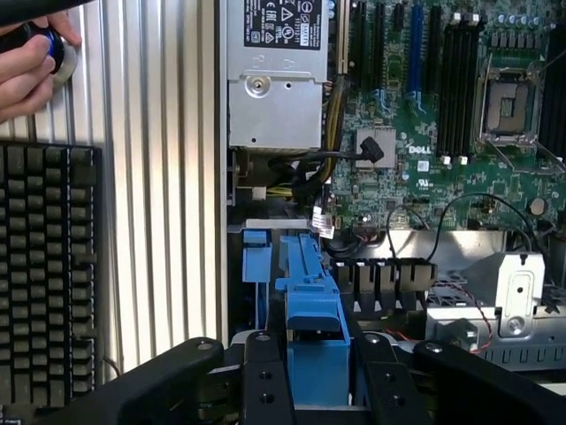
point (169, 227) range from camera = 409 millimetres
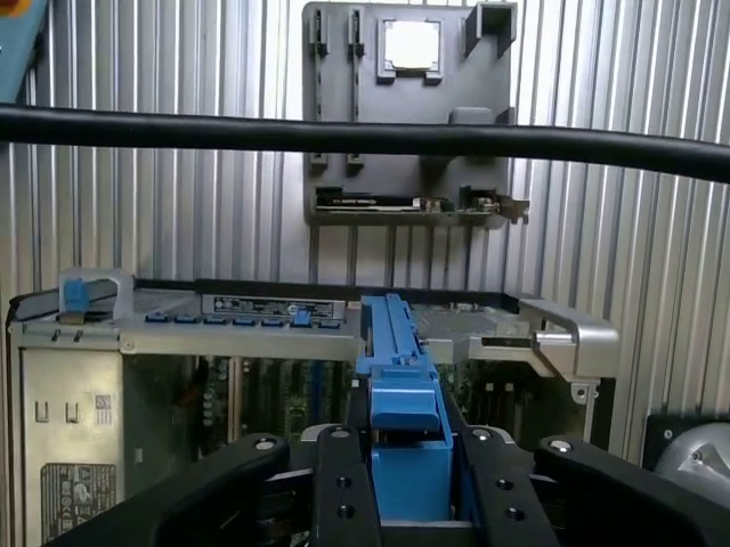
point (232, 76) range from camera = 441 millimetres
